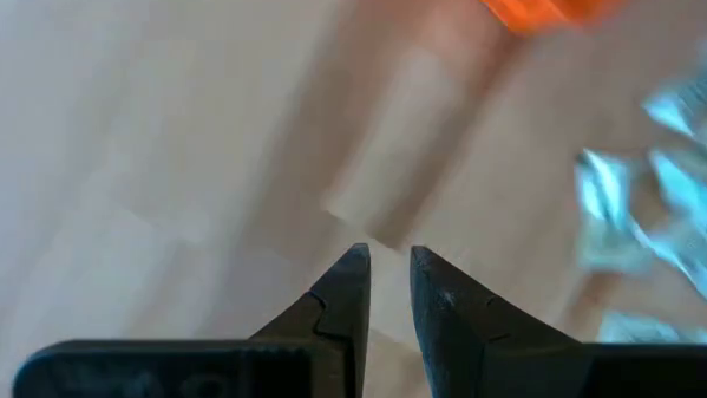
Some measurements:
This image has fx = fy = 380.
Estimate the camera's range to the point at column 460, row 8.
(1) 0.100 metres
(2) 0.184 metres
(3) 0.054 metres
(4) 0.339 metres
2
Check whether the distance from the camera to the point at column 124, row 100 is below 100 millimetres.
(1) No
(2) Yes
1
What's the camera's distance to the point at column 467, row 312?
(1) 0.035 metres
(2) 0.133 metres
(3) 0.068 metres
3
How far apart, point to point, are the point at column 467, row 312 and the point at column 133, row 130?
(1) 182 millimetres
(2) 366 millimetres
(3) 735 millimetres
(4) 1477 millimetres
1
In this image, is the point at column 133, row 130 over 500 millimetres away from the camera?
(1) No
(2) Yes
1
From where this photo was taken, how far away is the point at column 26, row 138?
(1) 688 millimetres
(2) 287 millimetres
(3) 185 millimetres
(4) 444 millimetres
3
